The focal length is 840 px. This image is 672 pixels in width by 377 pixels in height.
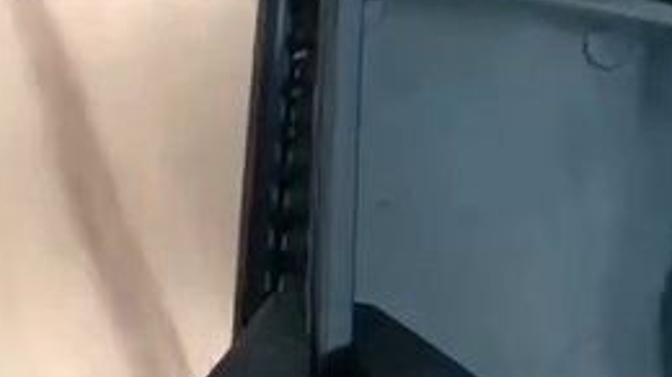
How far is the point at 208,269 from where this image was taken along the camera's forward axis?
19.2cm

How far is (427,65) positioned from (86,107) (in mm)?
75

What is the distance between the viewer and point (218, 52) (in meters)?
0.186

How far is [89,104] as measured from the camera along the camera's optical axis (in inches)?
7.18

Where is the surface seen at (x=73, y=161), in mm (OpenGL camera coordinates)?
(-59, 6, -183)

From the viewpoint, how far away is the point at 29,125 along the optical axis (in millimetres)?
180

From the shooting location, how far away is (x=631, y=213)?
200 millimetres

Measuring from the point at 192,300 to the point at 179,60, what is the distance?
0.182 feet

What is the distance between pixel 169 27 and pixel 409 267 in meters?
0.074

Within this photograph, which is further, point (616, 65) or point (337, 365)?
point (616, 65)

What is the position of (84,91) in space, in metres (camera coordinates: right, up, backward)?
(-0.057, 0.022, -0.182)

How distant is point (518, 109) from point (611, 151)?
0.086ft

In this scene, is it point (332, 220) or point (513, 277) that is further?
point (513, 277)

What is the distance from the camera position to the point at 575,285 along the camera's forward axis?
19.5 centimetres

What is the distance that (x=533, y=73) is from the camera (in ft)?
0.620

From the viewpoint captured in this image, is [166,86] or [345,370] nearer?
[345,370]

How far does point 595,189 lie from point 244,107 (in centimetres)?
8.2

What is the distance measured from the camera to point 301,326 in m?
0.094

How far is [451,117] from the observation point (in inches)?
7.14

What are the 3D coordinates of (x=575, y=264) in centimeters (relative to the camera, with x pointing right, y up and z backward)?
(5.3, -1.7, -19.5)

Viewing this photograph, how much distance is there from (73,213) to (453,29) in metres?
0.093
